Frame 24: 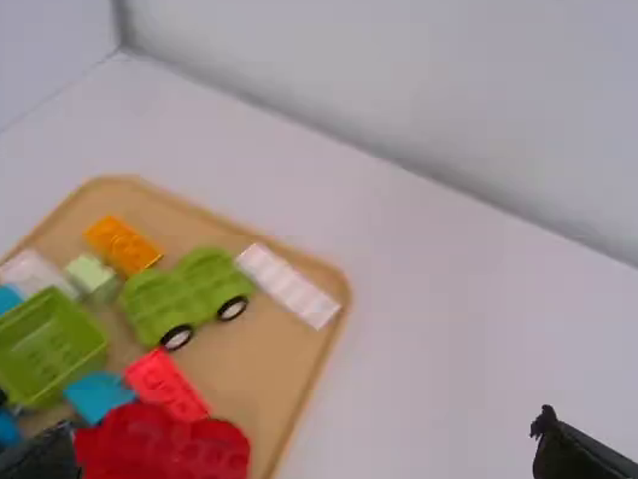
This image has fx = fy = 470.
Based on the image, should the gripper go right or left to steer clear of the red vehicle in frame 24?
right
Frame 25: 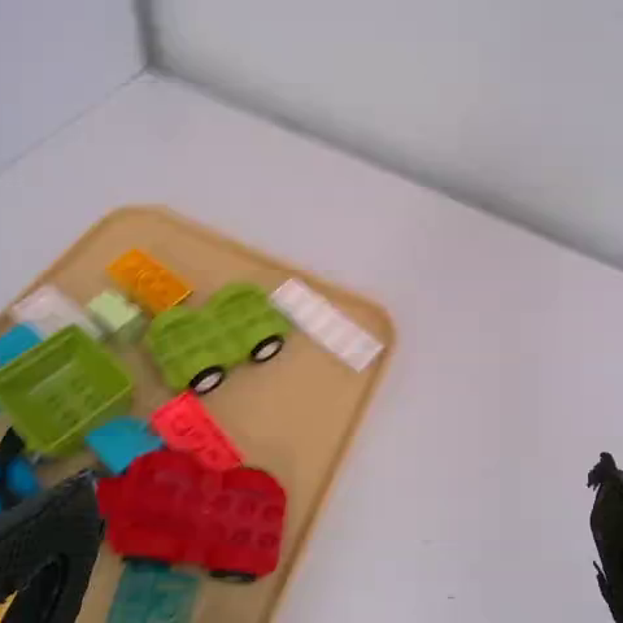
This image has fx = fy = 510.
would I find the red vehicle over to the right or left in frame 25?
left
